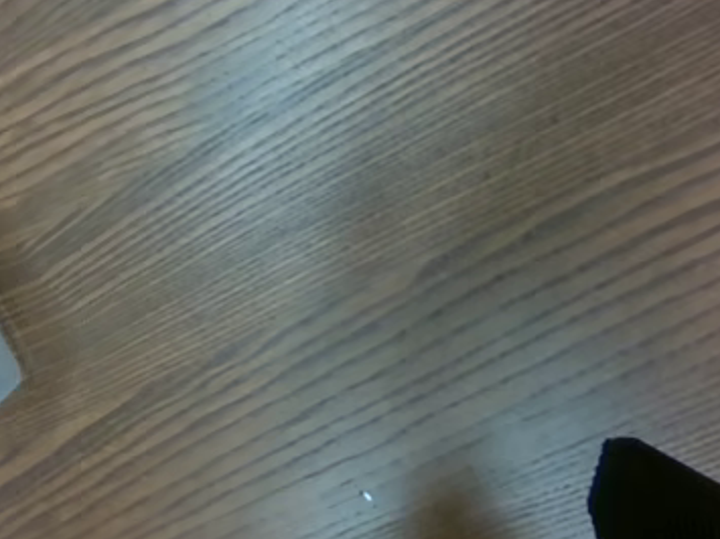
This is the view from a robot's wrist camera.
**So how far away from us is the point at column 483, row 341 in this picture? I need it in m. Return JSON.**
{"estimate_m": 0.303}

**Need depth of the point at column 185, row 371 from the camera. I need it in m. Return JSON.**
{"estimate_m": 0.312}

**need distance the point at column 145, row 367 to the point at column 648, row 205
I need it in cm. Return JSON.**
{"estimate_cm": 23.5}

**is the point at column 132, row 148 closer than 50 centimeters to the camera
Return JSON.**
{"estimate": true}

